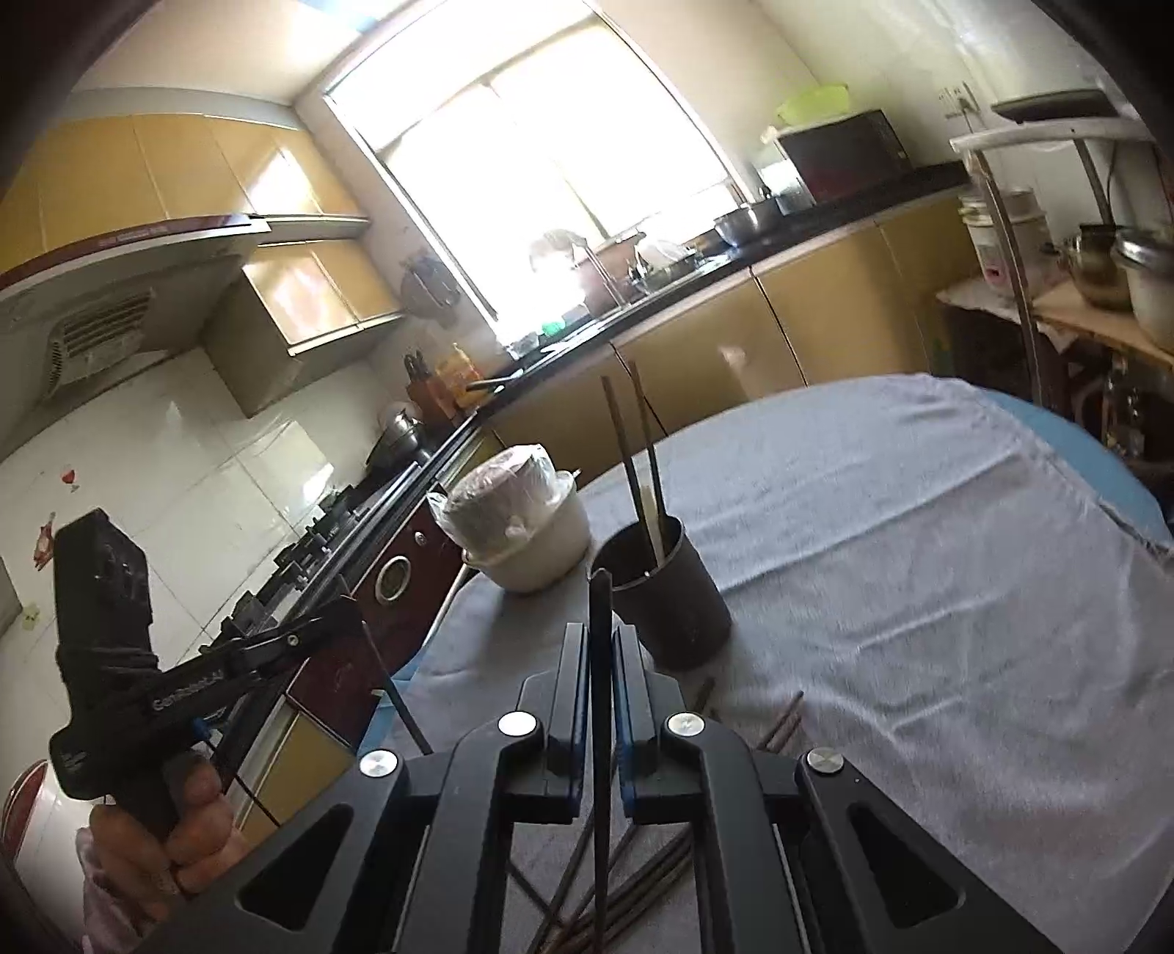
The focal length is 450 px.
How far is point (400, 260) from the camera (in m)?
1.504
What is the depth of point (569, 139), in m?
1.286
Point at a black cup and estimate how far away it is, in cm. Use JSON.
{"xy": [679, 614], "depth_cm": 31.5}
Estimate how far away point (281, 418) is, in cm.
122.2
